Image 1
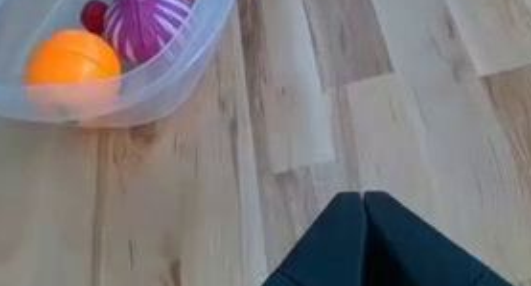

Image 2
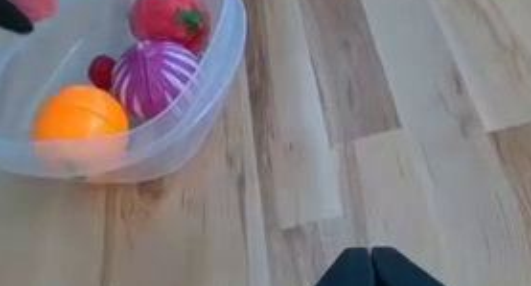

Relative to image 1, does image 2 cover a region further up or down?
Up
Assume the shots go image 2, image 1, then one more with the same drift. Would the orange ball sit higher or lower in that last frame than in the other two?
Higher
